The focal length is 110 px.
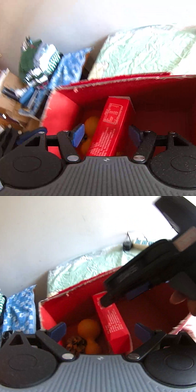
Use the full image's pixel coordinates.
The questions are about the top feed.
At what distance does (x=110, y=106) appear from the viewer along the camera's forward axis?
20.0cm

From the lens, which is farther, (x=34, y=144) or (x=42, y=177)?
(x=34, y=144)

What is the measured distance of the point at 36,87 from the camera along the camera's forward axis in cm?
61.4

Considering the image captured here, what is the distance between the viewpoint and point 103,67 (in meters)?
0.39

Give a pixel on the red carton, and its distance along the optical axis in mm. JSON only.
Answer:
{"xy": [112, 125], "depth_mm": 180}

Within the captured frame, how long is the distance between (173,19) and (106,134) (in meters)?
0.50

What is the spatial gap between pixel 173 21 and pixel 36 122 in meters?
1.41

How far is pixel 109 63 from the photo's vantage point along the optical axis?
38.6cm

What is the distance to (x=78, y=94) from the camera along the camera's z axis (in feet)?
0.79

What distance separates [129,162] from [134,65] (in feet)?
1.06

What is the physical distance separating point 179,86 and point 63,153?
0.16m

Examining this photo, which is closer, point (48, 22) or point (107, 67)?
point (107, 67)

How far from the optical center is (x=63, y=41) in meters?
0.63

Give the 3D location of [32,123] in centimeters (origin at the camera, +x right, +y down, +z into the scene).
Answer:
(-73.0, 28.3, 108.0)

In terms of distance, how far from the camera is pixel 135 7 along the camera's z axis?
33.0 centimetres

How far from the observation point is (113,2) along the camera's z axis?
0.34m

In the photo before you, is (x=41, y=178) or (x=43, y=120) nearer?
(x=41, y=178)

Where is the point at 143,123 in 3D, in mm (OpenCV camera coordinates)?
(98, 57, 228)
